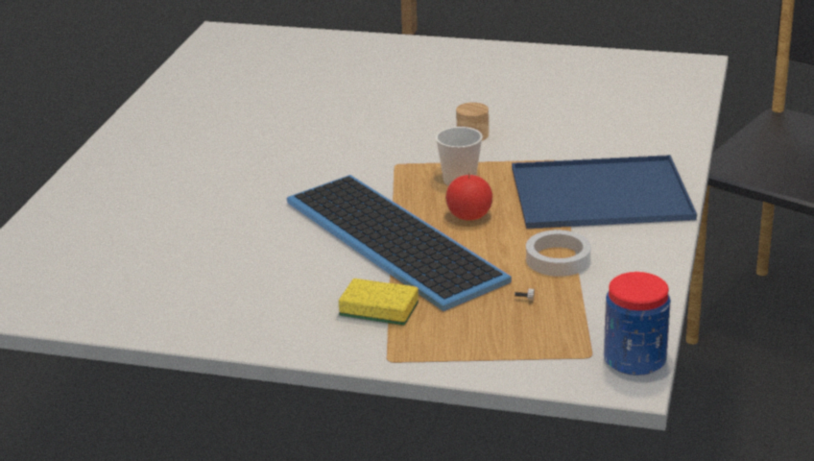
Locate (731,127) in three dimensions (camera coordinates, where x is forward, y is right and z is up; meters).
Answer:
(4.592, 0.997, 0.317)

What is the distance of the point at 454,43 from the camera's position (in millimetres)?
3100

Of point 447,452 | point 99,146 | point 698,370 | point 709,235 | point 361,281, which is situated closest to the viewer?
point 361,281

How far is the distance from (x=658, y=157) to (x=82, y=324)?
3.370 feet

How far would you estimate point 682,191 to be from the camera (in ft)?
8.193

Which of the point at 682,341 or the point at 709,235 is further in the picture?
the point at 709,235

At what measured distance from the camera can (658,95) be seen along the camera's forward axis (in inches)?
111.97

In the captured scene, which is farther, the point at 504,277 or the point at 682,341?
the point at 682,341

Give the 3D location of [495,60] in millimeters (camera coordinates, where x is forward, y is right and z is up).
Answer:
(3019, 179, 344)

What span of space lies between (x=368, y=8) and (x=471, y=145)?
3.161 meters

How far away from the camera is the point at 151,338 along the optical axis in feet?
7.116

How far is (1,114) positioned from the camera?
4847 millimetres

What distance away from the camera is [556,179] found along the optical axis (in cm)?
255.1

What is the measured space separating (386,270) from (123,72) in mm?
3027

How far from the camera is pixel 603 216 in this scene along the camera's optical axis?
7.978 feet

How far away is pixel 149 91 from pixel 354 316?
94.7 cm

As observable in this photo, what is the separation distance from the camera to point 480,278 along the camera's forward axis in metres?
2.250
